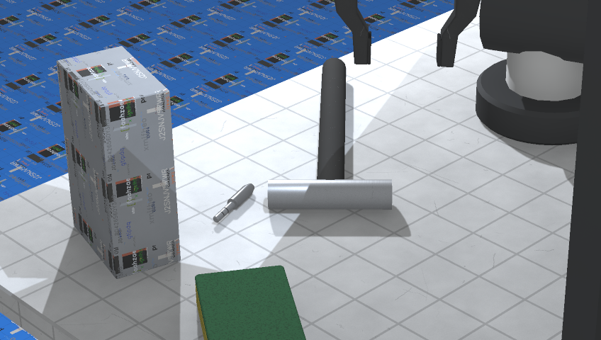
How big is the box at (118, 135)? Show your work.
Actual span: about 18.9 cm
Endpoints: (109, 48), (133, 273)
Span in the image = sqrt((133 - 109)^2 + (273 - 48)^2) = 226 px
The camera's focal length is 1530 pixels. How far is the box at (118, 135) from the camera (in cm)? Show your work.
Depth = focal length * actual span / span in the image = 1530 * 18.9 / 226 = 128.0 cm
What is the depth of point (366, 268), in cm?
128.1
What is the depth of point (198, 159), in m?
1.45
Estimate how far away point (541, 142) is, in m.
1.46
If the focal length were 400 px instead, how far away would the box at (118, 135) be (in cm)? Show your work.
Depth = focal length * actual span / span in the image = 400 * 18.9 / 226 = 33.5 cm
